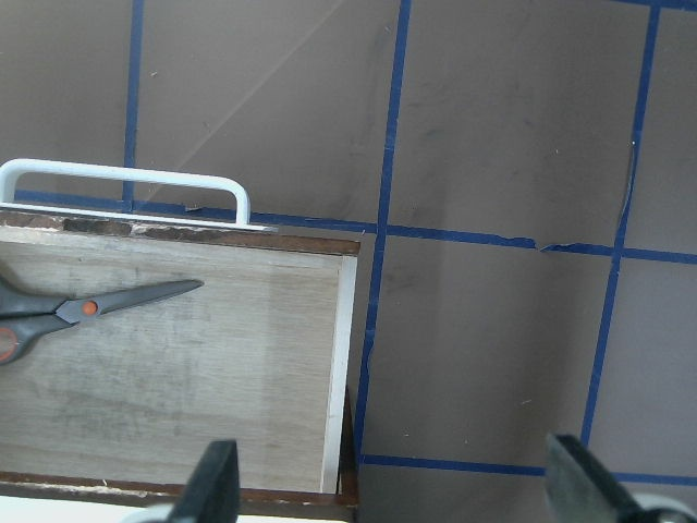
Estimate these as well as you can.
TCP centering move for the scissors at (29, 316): Left: 23.9cm, up: 0.2cm
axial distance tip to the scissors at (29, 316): 19.5cm
